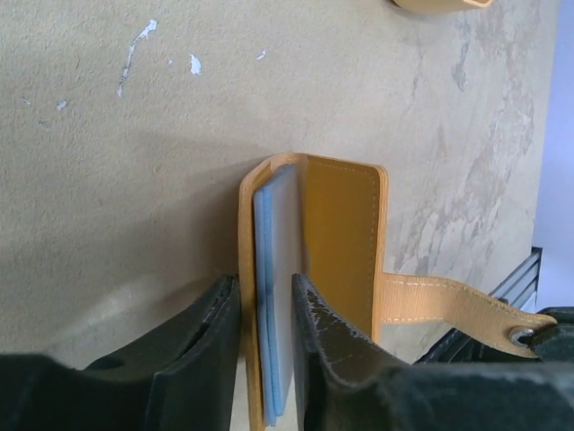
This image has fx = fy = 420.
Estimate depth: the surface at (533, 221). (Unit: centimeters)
I'd say 64 centimeters.

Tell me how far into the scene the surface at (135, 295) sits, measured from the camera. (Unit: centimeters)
Looks like 16 centimeters.

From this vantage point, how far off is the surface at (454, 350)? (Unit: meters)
It's 0.42 meters away.

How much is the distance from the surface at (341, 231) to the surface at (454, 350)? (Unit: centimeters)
I'd say 31 centimeters.

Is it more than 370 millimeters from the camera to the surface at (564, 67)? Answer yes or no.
Yes

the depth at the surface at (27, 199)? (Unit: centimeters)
Somewhere near 12 centimeters.

